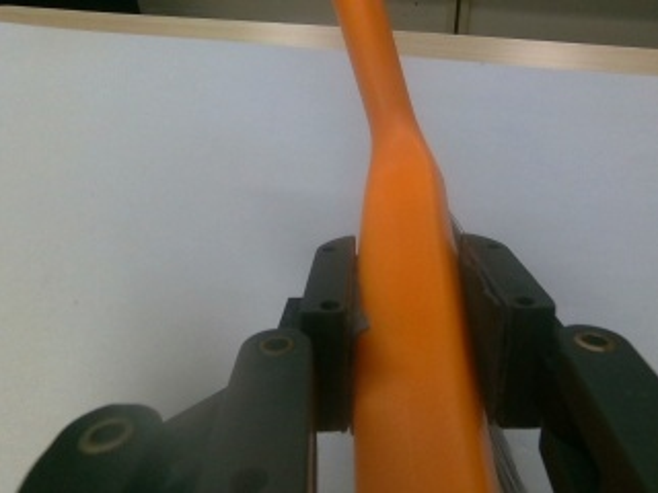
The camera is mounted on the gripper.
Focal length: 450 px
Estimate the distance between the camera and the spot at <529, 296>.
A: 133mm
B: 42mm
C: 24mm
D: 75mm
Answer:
D
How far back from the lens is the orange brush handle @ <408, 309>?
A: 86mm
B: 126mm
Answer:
A
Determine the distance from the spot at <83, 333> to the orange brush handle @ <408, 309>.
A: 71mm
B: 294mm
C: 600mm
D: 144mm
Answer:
D
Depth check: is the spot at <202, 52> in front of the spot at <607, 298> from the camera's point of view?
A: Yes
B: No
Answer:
B
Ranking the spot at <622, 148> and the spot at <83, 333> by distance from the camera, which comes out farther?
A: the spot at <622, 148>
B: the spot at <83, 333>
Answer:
A
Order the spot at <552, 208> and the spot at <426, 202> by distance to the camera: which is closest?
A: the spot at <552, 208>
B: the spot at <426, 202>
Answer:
B
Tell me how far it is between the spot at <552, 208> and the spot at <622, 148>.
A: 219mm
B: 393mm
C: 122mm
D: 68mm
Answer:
D
